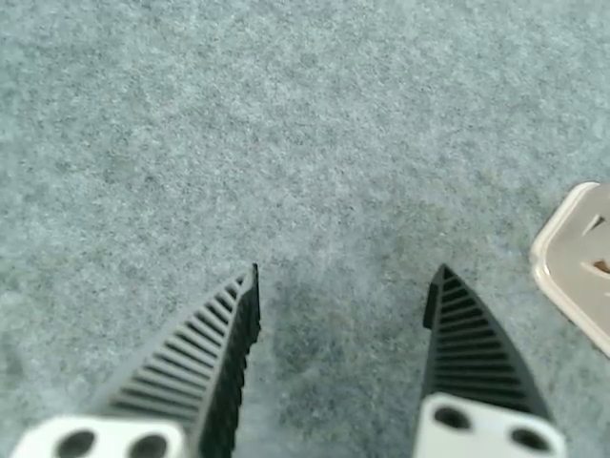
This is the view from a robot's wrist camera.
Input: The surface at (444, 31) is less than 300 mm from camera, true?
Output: Yes.
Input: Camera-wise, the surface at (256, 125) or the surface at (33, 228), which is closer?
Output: That would be the surface at (33, 228).
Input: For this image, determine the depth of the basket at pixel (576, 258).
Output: It's 185 mm away.
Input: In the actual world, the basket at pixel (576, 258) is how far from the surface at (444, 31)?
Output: Best guess: 134 mm.
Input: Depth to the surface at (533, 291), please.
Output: Roughly 204 mm.
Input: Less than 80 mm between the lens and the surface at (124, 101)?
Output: No.
